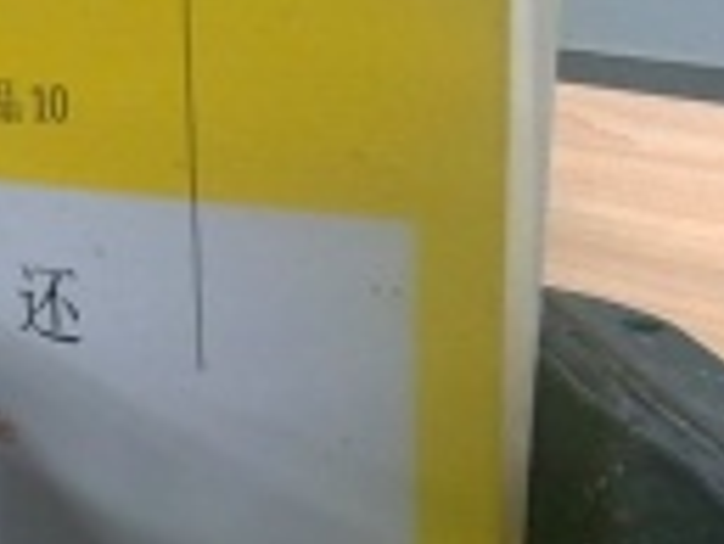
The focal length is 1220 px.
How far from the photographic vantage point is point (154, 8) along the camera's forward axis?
84 millimetres

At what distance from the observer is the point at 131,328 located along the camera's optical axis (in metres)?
0.091

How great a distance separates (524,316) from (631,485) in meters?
0.013

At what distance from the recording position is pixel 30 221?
0.092 m

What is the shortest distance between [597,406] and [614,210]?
1.342ft

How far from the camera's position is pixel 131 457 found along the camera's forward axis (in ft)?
0.307

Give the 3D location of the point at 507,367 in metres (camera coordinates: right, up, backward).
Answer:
(0.009, -0.006, -0.085)

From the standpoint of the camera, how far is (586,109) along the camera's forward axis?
0.567 m

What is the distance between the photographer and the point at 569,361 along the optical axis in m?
0.091

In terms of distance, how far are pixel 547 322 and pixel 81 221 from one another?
0.116ft

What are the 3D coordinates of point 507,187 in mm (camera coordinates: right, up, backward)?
(9, 5, -82)

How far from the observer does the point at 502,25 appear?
79 mm

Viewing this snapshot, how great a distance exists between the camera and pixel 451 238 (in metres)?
0.083

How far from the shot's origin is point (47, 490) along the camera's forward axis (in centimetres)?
9.7

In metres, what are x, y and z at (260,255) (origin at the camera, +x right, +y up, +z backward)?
(-0.007, 0.001, -0.087)

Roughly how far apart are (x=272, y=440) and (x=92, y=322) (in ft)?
0.054

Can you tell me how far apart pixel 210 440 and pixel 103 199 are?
0.020m
